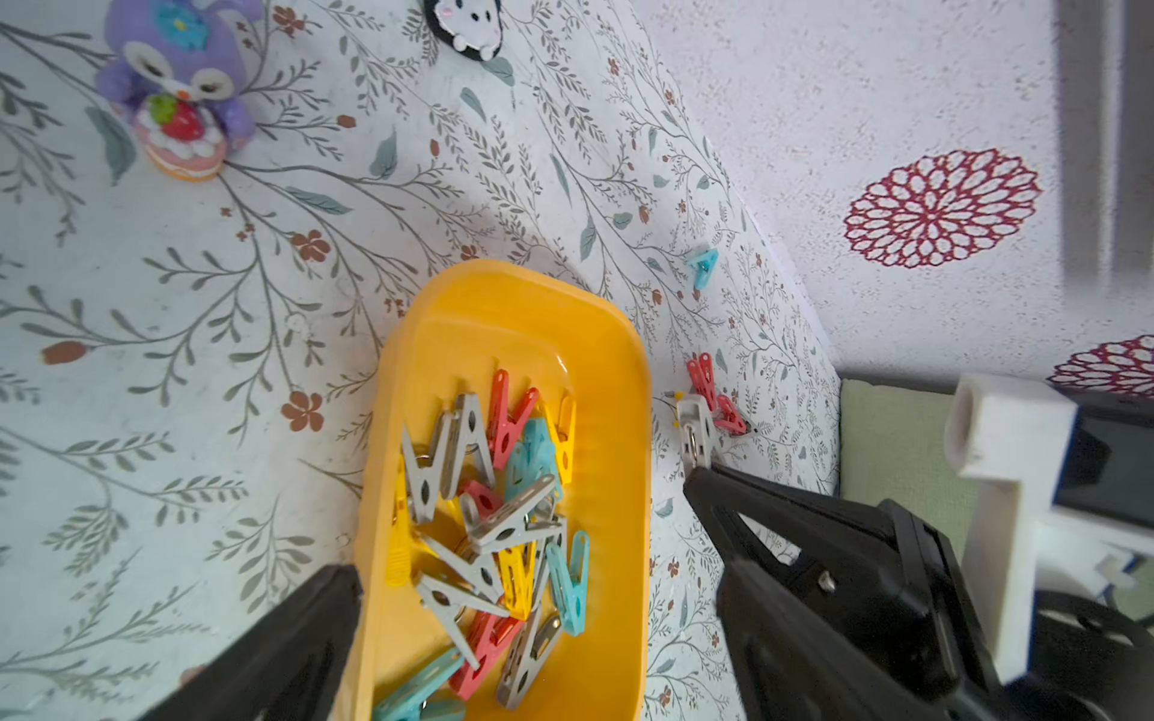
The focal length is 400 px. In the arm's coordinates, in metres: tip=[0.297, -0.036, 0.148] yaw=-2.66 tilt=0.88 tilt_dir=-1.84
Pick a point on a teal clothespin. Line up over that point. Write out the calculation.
Teal clothespin: pixel (701, 265)
Going straight down, the gripper lands at: (364, 492)
Offset right in the image ~ 0.339 m
Offset up in the image ~ 0.189 m
Image right, in the arm's axes = (cos(yaw), sin(yaw)) = (cos(-2.66), sin(-2.66)) = (-0.886, -0.463)
Image up, in the arm's axes = (-sin(yaw), cos(yaw)) = (0.463, -0.886)
Move = offset right * image right + offset up * image up = 0.339 * (-0.886, -0.463) + 0.189 * (0.463, -0.886) = (-0.213, -0.324) m
New position = tip + move = (0.297, -0.036) + (-0.213, -0.324) = (0.084, -0.360) m
Length of the move = sqrt((-0.213)**2 + (-0.324)**2) = 0.388 m
Lined up to begin with (within 0.02 m)? 0.388 >= 0.02, so no
